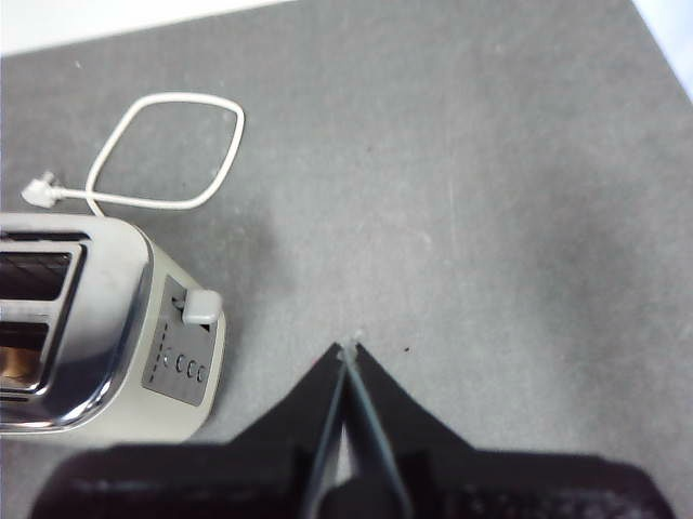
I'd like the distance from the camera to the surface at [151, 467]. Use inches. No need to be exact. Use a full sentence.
In this image, the depth of the surface at [151, 467] is roughly 2 inches.
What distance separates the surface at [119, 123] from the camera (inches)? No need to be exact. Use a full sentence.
Looking through the camera, the surface at [119, 123] is about 24 inches away.
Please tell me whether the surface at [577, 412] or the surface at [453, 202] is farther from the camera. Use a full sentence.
Comparing how far the surface at [577, 412] and the surface at [453, 202] are from the camera, the farther is the surface at [453, 202].
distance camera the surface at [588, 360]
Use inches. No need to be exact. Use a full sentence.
The depth of the surface at [588, 360] is 18 inches.
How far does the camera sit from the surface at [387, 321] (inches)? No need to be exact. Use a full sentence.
In this image, the depth of the surface at [387, 321] is roughly 19 inches.
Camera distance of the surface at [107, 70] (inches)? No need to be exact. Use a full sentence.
The camera depth at the surface at [107, 70] is 26 inches.
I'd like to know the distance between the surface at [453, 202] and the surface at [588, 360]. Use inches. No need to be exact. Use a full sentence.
The straight-line distance between the surface at [453, 202] and the surface at [588, 360] is 8 inches.
